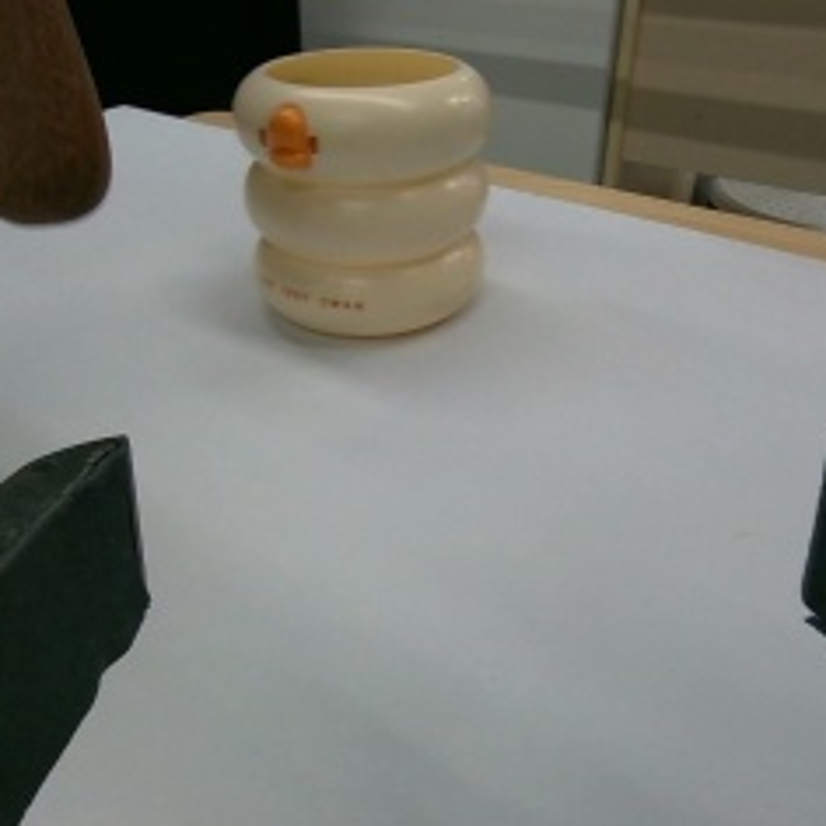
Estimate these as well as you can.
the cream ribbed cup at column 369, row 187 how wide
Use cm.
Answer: 9.8 centimetres
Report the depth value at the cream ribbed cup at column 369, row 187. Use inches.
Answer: 11.3 inches
